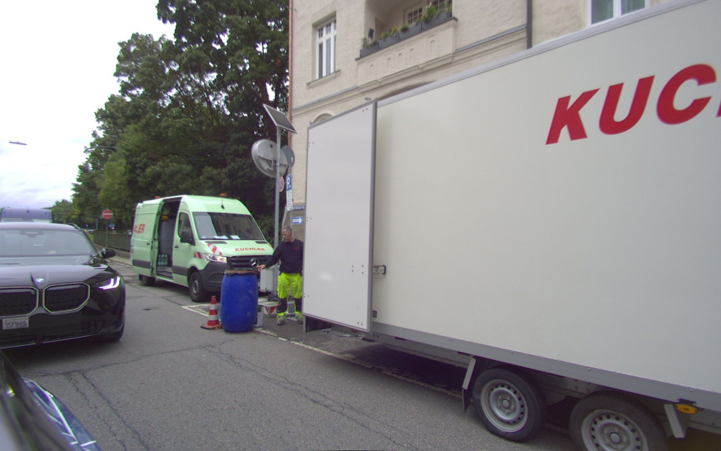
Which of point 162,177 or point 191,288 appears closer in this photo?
point 191,288

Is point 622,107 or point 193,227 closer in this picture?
point 622,107

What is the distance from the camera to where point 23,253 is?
687cm

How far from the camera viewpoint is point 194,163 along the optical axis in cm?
2533

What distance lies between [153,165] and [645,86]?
26.4 metres

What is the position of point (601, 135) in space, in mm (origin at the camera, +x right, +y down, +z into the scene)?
(1588, -558, 2411)

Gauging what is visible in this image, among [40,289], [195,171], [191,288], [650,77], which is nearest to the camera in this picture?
[650,77]

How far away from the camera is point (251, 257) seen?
8.67m

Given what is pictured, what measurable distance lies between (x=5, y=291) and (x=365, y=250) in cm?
399

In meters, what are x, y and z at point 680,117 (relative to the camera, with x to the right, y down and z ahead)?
(1.87, -0.60, 2.15)

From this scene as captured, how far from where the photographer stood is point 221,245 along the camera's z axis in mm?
8555

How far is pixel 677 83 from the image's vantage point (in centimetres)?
218

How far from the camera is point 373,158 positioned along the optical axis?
3.64 metres

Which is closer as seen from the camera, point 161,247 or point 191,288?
point 191,288

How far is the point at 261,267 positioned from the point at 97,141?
60.2 m

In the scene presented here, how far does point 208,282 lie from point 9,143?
4356cm

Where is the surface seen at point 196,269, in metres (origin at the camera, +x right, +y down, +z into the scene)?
(-3.70, 1.03, 8.75)

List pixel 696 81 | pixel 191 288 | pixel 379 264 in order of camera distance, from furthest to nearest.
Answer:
pixel 191 288 > pixel 379 264 > pixel 696 81

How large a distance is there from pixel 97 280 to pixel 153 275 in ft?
20.6

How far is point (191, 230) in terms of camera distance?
8869 mm

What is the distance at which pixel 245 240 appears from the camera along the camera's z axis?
939cm

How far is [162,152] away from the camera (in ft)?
83.8

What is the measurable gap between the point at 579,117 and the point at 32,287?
18.6 feet
